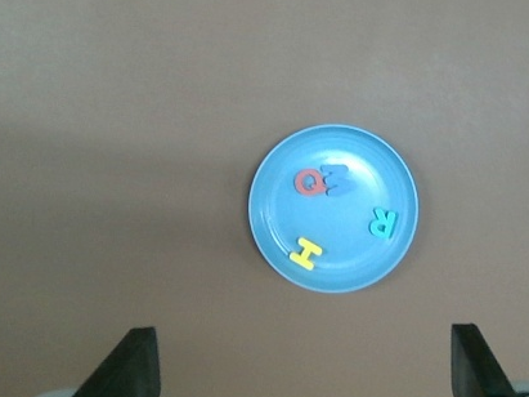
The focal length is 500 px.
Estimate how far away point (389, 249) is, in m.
0.591
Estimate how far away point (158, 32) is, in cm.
59.2
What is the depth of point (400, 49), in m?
0.595
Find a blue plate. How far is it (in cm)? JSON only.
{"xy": [334, 200], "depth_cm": 59.8}
